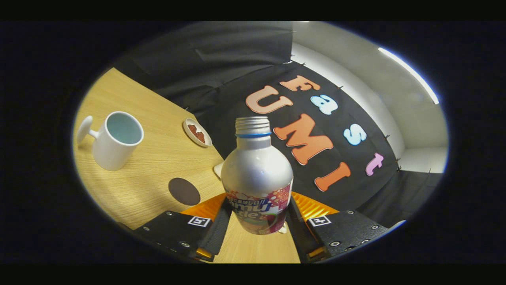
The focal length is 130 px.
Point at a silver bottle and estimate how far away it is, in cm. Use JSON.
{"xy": [257, 173], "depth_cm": 9.4}
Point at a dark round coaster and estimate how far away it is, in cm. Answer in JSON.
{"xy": [183, 191], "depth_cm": 28.5}
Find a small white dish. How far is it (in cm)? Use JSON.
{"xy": [206, 145], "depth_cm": 57.8}
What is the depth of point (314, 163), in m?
0.790
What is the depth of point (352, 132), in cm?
76.5
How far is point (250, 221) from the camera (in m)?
0.111
